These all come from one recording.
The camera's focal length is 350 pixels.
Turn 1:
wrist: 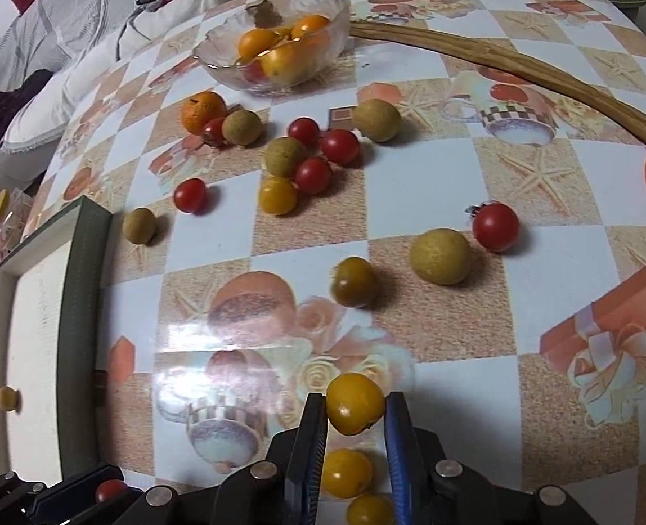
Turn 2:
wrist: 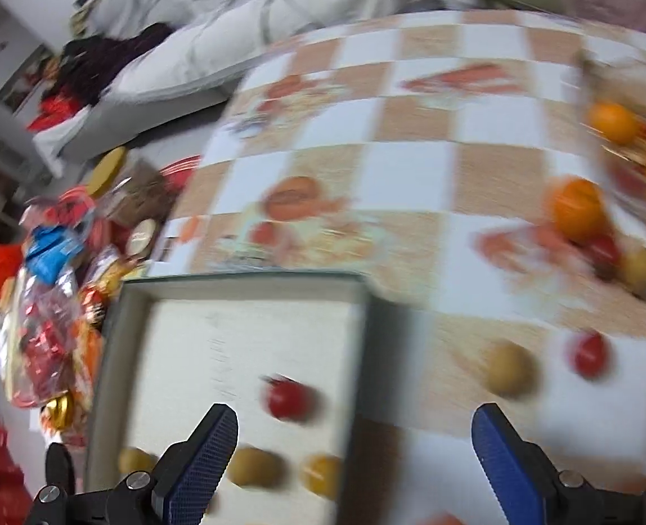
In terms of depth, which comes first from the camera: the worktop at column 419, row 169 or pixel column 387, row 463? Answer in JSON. {"value": "pixel column 387, row 463"}
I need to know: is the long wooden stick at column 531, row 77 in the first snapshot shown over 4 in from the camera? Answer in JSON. {"value": true}
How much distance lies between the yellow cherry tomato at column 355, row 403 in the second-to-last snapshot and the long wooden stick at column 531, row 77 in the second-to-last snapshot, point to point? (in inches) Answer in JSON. {"value_in": 9.4}
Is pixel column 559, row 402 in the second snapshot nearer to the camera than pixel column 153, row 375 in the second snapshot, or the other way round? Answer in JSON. {"value": "pixel column 559, row 402 in the second snapshot"}
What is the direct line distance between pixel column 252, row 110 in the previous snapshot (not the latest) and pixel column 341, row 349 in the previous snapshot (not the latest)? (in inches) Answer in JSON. {"value_in": 7.8}
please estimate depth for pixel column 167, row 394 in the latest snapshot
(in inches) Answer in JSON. {"value_in": 8.7}
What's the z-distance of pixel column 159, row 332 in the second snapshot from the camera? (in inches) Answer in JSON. {"value_in": 9.9}
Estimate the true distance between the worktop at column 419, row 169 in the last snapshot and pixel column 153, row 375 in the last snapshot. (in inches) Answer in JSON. {"value_in": 9.7}
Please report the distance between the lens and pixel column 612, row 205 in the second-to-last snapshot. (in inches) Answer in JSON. {"value_in": 5.6}
